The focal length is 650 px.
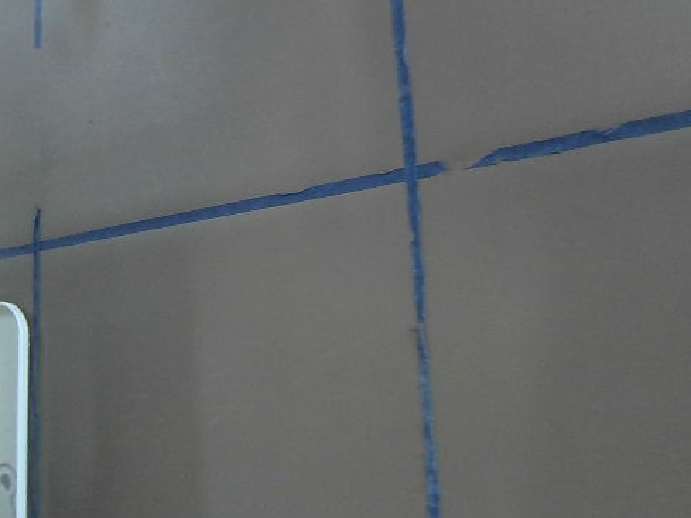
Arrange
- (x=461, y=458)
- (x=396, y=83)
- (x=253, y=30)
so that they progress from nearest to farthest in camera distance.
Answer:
(x=461, y=458) → (x=396, y=83) → (x=253, y=30)

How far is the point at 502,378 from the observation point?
41.4 cm

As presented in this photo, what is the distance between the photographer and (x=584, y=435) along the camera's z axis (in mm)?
387

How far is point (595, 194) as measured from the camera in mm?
395

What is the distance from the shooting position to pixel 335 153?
48.9cm

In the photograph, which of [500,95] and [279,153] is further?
[279,153]

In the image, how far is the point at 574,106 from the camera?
1.331 feet

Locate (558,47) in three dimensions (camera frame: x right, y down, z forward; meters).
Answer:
(0.137, -0.136, 0.413)

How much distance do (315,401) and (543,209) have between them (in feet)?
0.695

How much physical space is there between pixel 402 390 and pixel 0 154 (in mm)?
506

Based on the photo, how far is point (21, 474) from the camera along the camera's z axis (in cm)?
62.5

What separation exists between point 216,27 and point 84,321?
29.0cm

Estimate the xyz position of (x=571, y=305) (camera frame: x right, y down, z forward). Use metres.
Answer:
(0.139, 0.029, 0.397)

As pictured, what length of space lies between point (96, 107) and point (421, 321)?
386 millimetres

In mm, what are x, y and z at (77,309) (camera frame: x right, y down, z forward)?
(-248, 47, 613)

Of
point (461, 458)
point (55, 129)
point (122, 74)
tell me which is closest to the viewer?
point (461, 458)

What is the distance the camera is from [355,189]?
0.477 metres

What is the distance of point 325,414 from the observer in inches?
18.69

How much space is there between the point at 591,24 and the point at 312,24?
0.210m

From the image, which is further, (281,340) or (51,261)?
(51,261)

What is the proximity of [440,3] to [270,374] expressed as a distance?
11.77 inches

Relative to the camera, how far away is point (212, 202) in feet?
1.782

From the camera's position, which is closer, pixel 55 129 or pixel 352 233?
pixel 352 233
